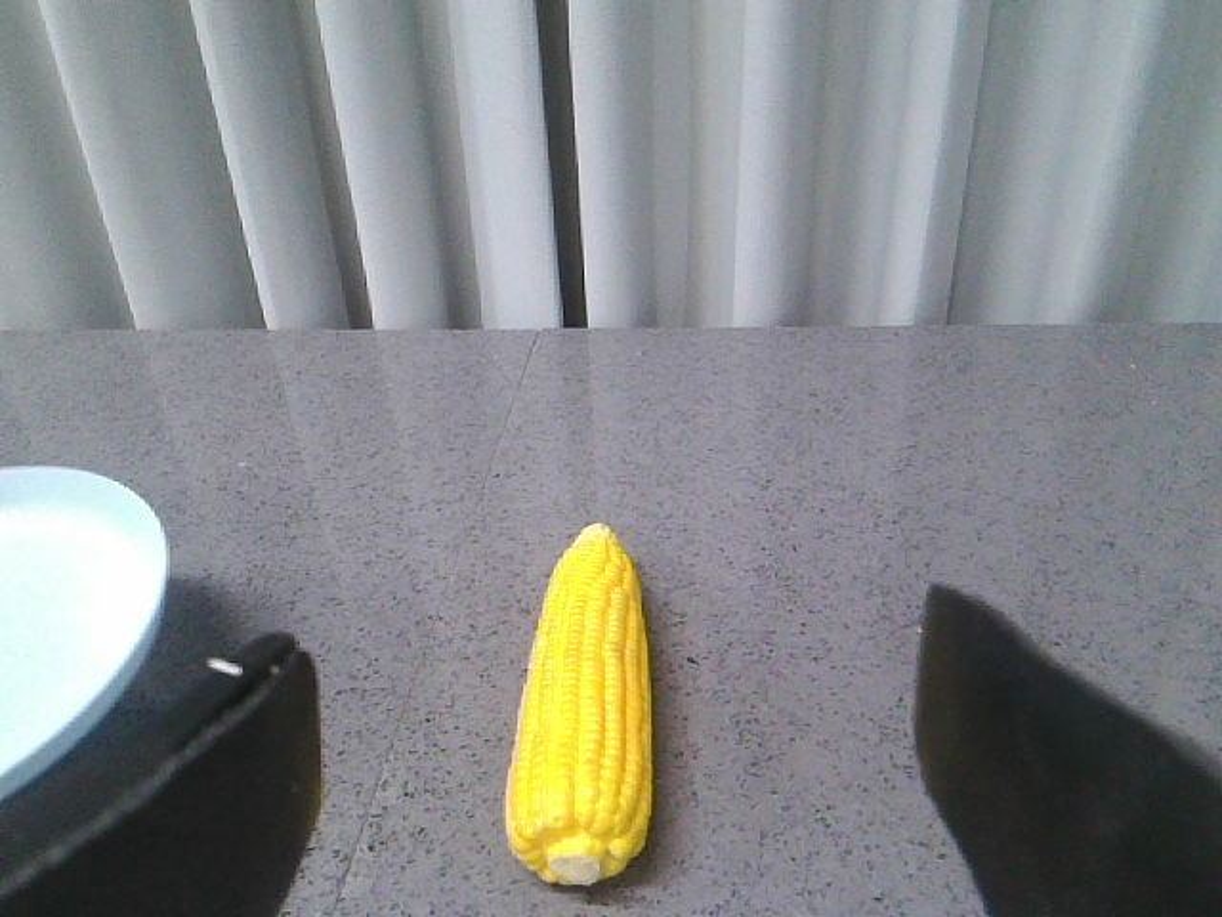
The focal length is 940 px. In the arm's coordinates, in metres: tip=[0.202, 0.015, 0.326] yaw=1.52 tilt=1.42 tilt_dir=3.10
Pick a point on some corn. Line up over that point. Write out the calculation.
Corn: at (583, 707)
Going straight down, the gripper lands: below the image
Error right in the image ~ -0.026 m
Error up in the image ~ 0.162 m
Image right, in the arm's axes = (cos(yaw), sin(yaw)) = (cos(1.52), sin(1.52)) = (0.051, 0.999)
Image up, in the arm's axes = (-sin(yaw), cos(yaw)) = (-0.999, 0.051)
Move = error right * image right + error up * image up = -0.026 * (0.051, 0.999) + 0.162 * (-0.999, 0.051) = (-0.163, -0.018) m
Target = tip + move = (0.202, 0.015) + (-0.163, -0.018) = (0.039, -0.003) m
Length of the move = sqrt((-0.163)**2 + (-0.018)**2) = 0.164 m
Lined up before moving (within 0.02 m)? 0.164 >= 0.02, so no
